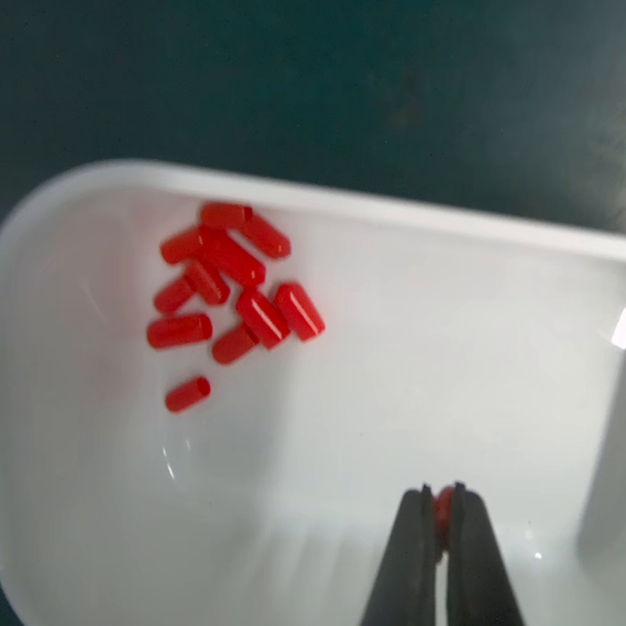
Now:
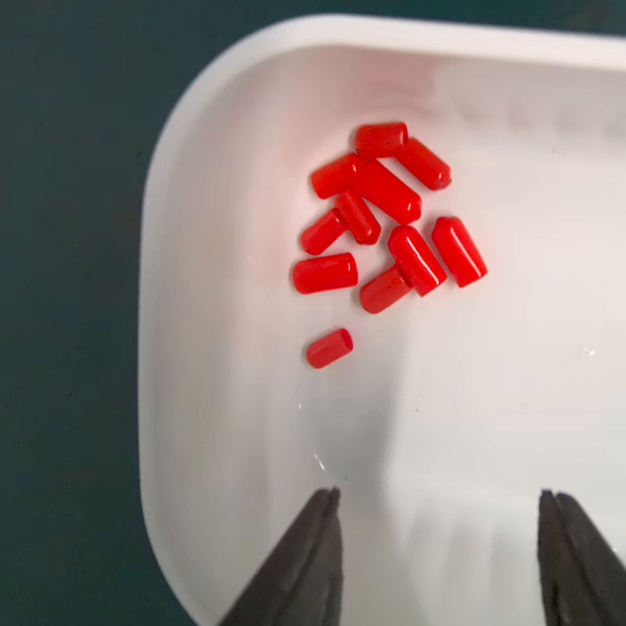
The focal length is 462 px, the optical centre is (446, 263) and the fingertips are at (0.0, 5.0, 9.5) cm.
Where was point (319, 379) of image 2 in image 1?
[179, 422]
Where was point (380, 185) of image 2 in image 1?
[225, 255]
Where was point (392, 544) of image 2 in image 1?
[250, 556]
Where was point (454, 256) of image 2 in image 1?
[295, 316]
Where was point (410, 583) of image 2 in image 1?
[266, 584]
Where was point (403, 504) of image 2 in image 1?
[263, 520]
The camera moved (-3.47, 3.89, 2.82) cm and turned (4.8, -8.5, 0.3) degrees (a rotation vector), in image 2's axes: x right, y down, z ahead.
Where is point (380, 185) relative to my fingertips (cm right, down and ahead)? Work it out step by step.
In image 1: (225, 255)
Lens distortion: small
With the camera's turn undone = (225, 255) rotated by (-4.8, 8.5, -0.3) degrees = (304, 294)
Disparity in y = 294 − 185 = 109 px
Pixels from centre = 294 − 263 = 31 px
Depth = (focal length × move down − pixels from centre × move ahead) ÷ disparity = (462 × 3.89 − 31 × 2.82) ÷ 109 = (1797.18 − 87.42) ÷ 109 = 1709.76 ÷ 109 = 15.7 cm
Right of the camera ≈ -2.2 cm
Down from the camera ≈ -2.5 cm
Offset = (right, down, depth) − fingertips = (-2.2, -2.5, 15.7) − (0.0, 5.0, 9.5) = (-2.2, -7.5, 6.2) cm
Between the fingers? no
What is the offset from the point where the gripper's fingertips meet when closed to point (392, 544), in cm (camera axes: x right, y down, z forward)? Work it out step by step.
In image 1: (250, 556)
Lens distortion: small
With the camera's turn undone = (250, 556) rotated by (-4.8, 8.5, -0.3) degrees = (320, 597)
Disparity in x = 320 − 392 = -72 px
Pixels from centre = 320 − 446 = -126 px
Depth = (focal length × move right − pixels from centre × move ahead) ÷ disparity = (462 × (-3.47) − (-126) × 2.82) ÷ (-72) = (-1603.14 − (-355.32)) ÷ (-72) = -1247.82 ÷ (-72) = 17.3 cm
Right of the camera ≈ -2.0 cm
Down from the camera ≈ 9.9 cm
Offset = (right, down, depth) − fingertips = (-2.0, 9.9, 17.3) − (0.0, 5.0, 9.5) = (-2.0, 4.9, 7.8) cm
Between the fingers? no
